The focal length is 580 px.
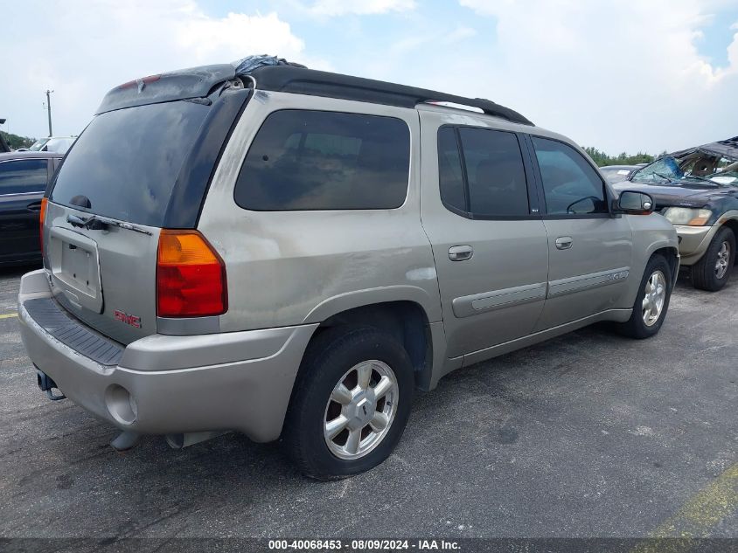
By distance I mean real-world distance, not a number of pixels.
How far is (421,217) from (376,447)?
45.5 inches

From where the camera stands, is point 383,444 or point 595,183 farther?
point 595,183

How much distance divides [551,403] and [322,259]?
2.01 metres

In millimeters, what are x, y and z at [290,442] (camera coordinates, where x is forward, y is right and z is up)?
(2519, -339, -719)

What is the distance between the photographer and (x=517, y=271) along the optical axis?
3.39 metres

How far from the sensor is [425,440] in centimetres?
314

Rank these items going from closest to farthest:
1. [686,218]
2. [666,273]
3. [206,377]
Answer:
[206,377] < [666,273] < [686,218]

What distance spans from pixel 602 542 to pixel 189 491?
1777 millimetres

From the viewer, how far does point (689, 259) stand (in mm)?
6831

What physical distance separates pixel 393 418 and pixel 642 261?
2721mm

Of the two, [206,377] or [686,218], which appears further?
[686,218]

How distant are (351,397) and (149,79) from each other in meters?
1.75

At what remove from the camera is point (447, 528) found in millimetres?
2399

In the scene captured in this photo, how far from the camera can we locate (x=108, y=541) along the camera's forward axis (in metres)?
2.26

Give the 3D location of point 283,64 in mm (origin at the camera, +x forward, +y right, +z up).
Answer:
(2656, -389, 970)

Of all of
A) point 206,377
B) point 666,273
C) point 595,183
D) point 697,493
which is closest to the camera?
point 206,377

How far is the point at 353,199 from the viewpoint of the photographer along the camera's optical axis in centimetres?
265

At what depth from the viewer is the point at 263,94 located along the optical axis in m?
2.39

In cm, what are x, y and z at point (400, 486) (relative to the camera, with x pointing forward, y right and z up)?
(270, 15, -97)

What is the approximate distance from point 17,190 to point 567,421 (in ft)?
22.5

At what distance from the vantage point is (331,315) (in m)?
2.50

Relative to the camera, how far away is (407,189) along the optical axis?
2.88 meters
